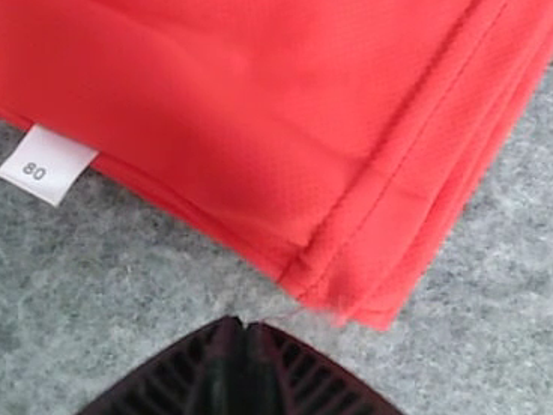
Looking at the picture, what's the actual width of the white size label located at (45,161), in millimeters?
approximately 16 millimeters
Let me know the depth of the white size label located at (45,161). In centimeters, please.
approximately 16.4 centimeters
